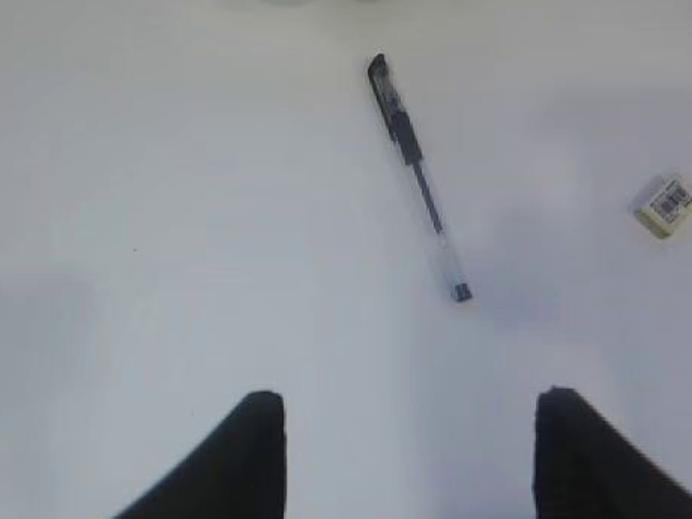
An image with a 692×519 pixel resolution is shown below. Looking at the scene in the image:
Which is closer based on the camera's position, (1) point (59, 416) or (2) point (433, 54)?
(1) point (59, 416)

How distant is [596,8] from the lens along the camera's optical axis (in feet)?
1.467

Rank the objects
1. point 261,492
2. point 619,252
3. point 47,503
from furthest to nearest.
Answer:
point 619,252
point 47,503
point 261,492

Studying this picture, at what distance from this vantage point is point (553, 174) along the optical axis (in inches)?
16.52

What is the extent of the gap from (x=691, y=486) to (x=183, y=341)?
27.6 centimetres

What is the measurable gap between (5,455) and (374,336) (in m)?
0.188

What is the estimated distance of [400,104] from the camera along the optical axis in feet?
1.379

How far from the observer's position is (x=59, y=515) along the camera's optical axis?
0.369 m

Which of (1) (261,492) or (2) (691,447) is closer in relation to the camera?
(1) (261,492)

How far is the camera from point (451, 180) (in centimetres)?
41.6

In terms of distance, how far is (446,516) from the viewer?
1.226ft

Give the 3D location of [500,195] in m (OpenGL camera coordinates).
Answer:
(0.088, 0.036, -0.415)

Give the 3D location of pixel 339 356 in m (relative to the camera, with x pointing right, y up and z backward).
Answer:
(-0.003, -0.051, -0.391)

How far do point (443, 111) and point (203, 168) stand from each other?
0.461 ft

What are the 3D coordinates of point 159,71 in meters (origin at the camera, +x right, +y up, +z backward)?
(-0.105, 0.107, -0.426)

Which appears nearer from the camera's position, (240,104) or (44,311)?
(44,311)

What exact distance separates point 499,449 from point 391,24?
0.825ft

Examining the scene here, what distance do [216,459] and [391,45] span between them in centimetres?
37.5

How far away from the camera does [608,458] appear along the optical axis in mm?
92

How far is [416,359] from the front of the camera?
392 millimetres

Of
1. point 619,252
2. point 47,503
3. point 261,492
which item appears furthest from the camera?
point 619,252

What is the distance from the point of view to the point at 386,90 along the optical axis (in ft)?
1.385

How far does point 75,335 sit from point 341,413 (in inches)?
5.55
